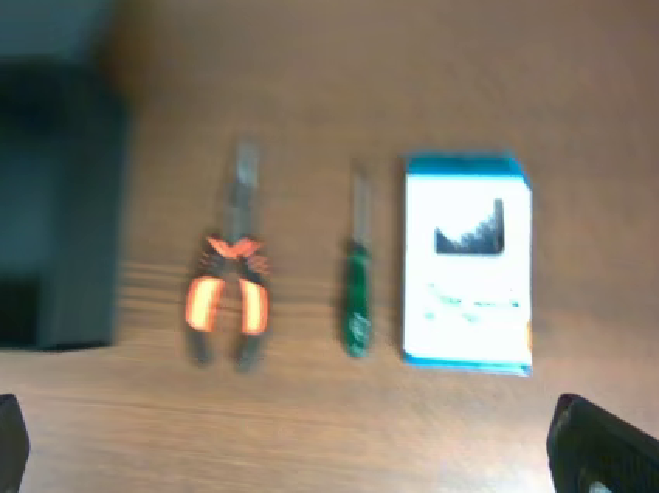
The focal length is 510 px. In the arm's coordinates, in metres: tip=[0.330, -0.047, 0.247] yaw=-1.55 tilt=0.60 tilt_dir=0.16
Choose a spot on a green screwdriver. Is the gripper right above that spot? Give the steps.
Green screwdriver: pixel (357, 332)
Spot straight below the gripper: (330, 349)
Offset right in the picture ~ 0.018 m
Offset up in the picture ~ 0.012 m
Picture right, in the arm's axes = (cos(yaw), sin(yaw)) = (cos(-1.55), sin(-1.55)) = (0.021, -1.000)
Picture up, in the arm's axes = (-sin(yaw), cos(yaw)) = (1.000, 0.021)
Move = offset right * picture right + offset up * picture up = 0.018 * (0.021, -1.000) + 0.012 * (1.000, 0.021) = (0.012, -0.018) m
Goal = tip + move = (0.330, -0.047) + (0.012, -0.018) = (0.342, -0.065) m
Distance to move = sqrt(0.012**2 + (-0.018)**2) = 0.022 m
Lined up (within 0.02 m)? 0.022 >= 0.02, so no
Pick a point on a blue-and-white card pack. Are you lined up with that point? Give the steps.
Blue-and-white card pack: pixel (469, 191)
Spot straight below the gripper: (330, 349)
Offset right in the picture ~ 0.093 m
Offset up in the picture ~ 0.104 m
Picture right, in the arm's axes = (cos(yaw), sin(yaw)) = (cos(-1.55), sin(-1.55)) = (0.021, -1.000)
Picture up, in the arm's axes = (-sin(yaw), cos(yaw)) = (1.000, 0.021)
Move = offset right * picture right + offset up * picture up = 0.093 * (0.021, -1.000) + 0.104 * (1.000, 0.021) = (0.106, -0.091) m
Goal = tip + move = (0.330, -0.047) + (0.106, -0.091) = (0.436, -0.138) m
Distance to move = sqrt(0.106**2 + (-0.091)**2) = 0.140 m
Lined up (within 0.02 m)? 0.140 >= 0.02, so no
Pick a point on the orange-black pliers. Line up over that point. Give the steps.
Orange-black pliers: pixel (230, 253)
Spot straight below the gripper: (330, 349)
Offset right in the picture ~ -0.072 m
Offset up in the picture ~ 0.067 m
Picture right, in the arm's axes = (cos(yaw), sin(yaw)) = (cos(-1.55), sin(-1.55)) = (0.021, -1.000)
Picture up, in the arm's axes = (-sin(yaw), cos(yaw)) = (1.000, 0.021)
Move = offset right * picture right + offset up * picture up = -0.072 * (0.021, -1.000) + 0.067 * (1.000, 0.021) = (0.065, 0.073) m
Goal = tip + move = (0.330, -0.047) + (0.065, 0.073) = (0.395, 0.026) m
Distance to move = sqrt(0.065**2 + 0.073**2) = 0.098 m
Lined up before moving (within 0.02 m)? 0.098 >= 0.02, so no
